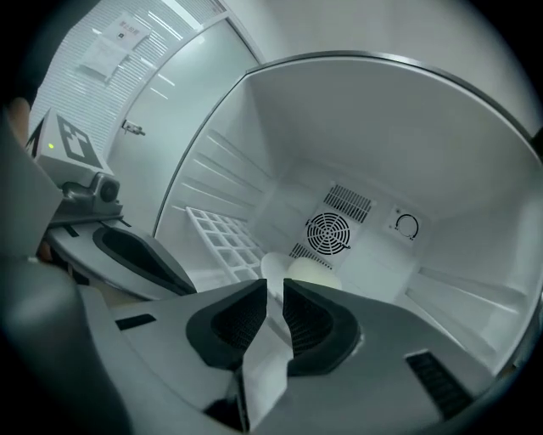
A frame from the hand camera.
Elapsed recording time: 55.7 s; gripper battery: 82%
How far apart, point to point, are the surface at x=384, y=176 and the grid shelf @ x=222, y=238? about 0.27 metres
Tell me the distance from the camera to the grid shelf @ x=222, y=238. about 0.17 metres
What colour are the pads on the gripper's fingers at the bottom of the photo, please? The pads on the gripper's fingers are black.
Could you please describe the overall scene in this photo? A gripper with dark padded fingers is reaching into a mostly empty, pale box-like compartment with ridged side walls and a round vent at the back. A white grid-like piece and a pale rounded object are inside, and another gripper device is visible on the left. A door and window blinds can be seen in the background.
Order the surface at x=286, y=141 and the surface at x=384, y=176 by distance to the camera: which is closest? the surface at x=384, y=176
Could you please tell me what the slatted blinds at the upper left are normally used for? Blinds are normally used to control the light coming through a window and to give privacy.
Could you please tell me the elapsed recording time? The elapsed recording time is 55.7 s.
